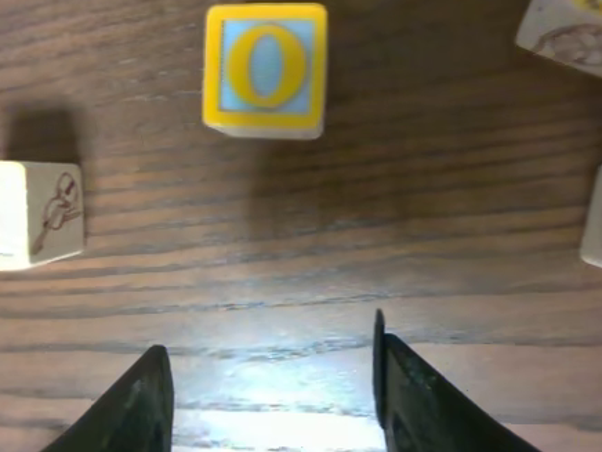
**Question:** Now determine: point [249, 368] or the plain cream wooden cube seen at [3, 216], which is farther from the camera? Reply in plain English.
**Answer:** Point [249, 368] sits farther back.

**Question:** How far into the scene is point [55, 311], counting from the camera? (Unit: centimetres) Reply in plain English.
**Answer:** It's roughly 15.0 centimeters from the lens.

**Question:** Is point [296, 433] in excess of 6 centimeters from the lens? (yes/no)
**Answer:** Yes.

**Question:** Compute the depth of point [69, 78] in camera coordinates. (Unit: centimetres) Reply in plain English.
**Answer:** Roughly 14.2 centimeters from the viewpoint.

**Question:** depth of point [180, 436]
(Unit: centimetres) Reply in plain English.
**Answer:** The depth is 15.1 centimeters.

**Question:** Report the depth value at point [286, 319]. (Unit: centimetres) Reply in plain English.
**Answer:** Roughly 14.5 centimeters from the viewpoint.

